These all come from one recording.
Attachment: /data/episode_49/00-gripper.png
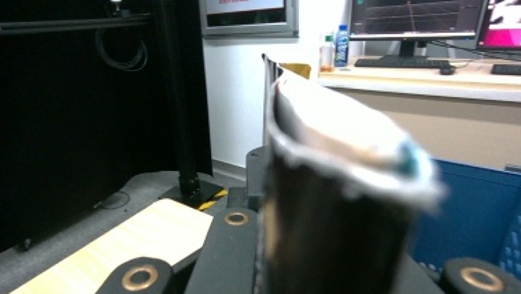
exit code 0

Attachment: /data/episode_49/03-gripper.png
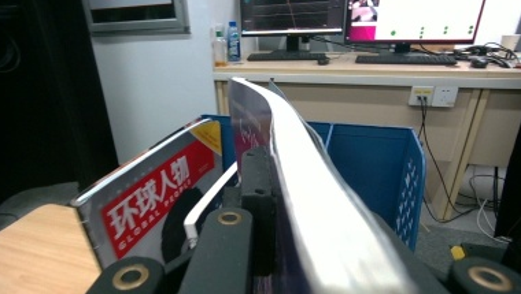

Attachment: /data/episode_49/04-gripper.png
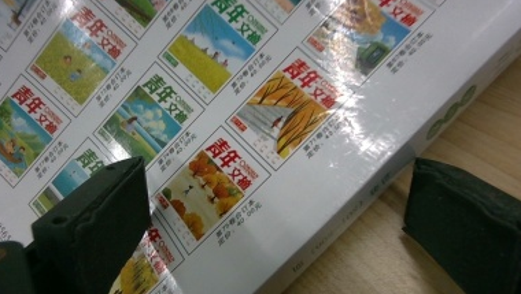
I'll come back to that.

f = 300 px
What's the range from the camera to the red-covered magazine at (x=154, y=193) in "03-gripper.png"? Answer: It's roughly 0.28 m from the lens.
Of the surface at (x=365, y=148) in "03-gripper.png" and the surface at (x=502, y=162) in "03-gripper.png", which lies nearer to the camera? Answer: I'd say the surface at (x=365, y=148) in "03-gripper.png".
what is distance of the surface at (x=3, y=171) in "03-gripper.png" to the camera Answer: The surface at (x=3, y=171) in "03-gripper.png" sits about 1.42 m away.
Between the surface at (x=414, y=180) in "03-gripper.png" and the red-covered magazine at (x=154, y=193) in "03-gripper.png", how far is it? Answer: Close to 0.25 m.
